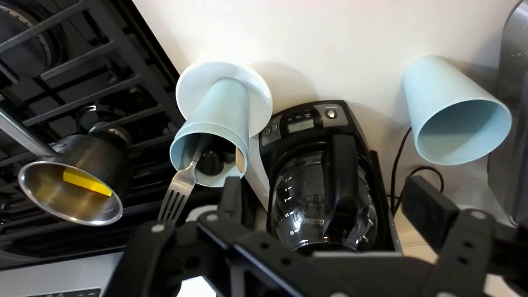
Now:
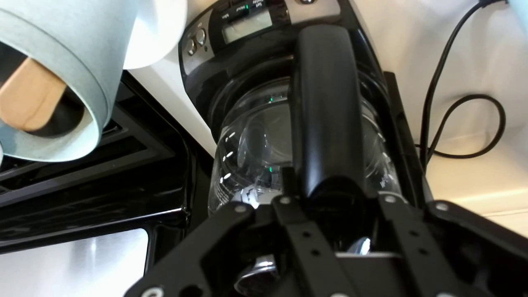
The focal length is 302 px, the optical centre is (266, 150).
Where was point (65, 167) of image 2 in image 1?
[153, 195]
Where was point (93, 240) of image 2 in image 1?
hidden
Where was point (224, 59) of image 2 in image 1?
[286, 140]
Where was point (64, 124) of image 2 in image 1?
[217, 170]
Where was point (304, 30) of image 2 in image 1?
[334, 136]
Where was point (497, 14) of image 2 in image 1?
hidden
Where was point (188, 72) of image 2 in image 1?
[264, 145]
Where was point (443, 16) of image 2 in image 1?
[401, 124]
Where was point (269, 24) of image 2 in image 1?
[312, 126]
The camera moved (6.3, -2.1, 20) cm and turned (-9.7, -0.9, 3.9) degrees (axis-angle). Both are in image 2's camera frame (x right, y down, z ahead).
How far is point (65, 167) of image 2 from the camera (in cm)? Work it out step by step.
Match in image 1: (153, 195)
Lens distortion: small
With the camera's turn undone = (153, 195) rotated by (9.7, 0.9, -3.9) degrees = (161, 151)
Shift in x = 161 − 65 = 96 px
Pixels from centre = 161 − 266 = -105 px
Depth = (focal length × move right − pixels from centre × move ahead) ÷ shift = (302 × 6.3 − (-105) × 20) ÷ 96 = (1902.6 − (-2100)) ÷ 96 = 4002.6 ÷ 96 = 41.7 cm
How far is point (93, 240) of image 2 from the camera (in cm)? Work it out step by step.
Match in image 1: hidden, so can't triangulate
Estimated depth ≈ 34.9 cm
